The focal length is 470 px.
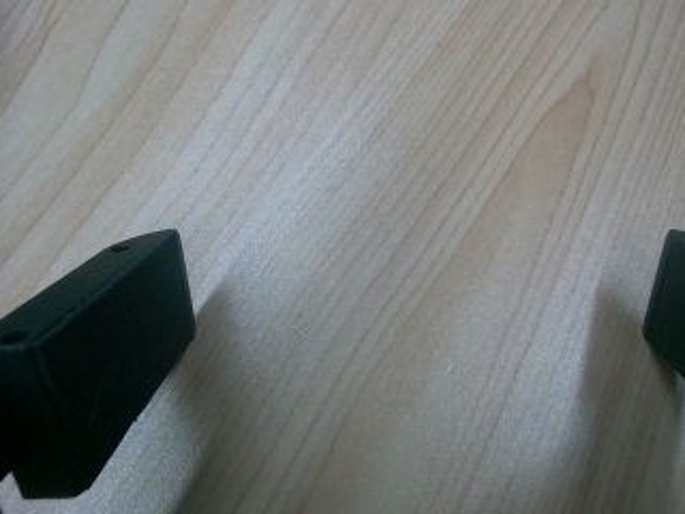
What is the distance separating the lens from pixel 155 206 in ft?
0.364

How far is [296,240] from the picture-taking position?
0.105 metres

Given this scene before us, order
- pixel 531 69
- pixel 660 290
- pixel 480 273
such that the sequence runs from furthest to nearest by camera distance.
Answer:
pixel 531 69, pixel 480 273, pixel 660 290

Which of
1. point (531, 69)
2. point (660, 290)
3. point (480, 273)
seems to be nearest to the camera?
point (660, 290)

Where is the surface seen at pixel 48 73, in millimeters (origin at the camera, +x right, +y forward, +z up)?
(-77, 129, 48)

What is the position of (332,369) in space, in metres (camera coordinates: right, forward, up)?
(-0.002, 0.094, -0.023)

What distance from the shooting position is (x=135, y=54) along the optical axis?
5.11 inches

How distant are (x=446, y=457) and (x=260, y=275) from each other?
0.053 m

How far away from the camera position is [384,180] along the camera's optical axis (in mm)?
109

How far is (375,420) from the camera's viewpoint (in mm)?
89

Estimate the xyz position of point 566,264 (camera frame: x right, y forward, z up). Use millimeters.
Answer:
(49, 97, -2)

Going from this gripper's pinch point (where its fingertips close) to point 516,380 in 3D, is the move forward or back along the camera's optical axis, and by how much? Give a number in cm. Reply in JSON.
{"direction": "back", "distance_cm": 2.0}

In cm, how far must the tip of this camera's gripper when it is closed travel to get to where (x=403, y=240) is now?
1.2

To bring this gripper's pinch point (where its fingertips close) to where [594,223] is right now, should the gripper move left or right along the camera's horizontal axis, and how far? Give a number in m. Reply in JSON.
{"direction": "right", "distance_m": 0.036}

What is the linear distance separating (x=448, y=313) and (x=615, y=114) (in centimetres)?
6.9

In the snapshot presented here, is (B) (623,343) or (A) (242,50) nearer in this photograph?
(B) (623,343)

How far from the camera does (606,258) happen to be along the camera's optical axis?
0.318 ft

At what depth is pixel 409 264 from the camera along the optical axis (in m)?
0.101

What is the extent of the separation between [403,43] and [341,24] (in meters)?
0.019

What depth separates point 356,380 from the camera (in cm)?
9.3

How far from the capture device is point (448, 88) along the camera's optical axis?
11.8cm

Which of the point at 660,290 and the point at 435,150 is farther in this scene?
the point at 435,150

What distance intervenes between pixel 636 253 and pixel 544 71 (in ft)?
0.177

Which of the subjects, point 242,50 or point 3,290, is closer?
point 3,290

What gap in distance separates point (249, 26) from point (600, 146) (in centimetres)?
9.9

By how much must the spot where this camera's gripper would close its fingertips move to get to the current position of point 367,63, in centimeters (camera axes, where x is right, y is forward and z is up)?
(-1.4, 1.3, 5.3)

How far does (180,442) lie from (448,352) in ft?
0.179
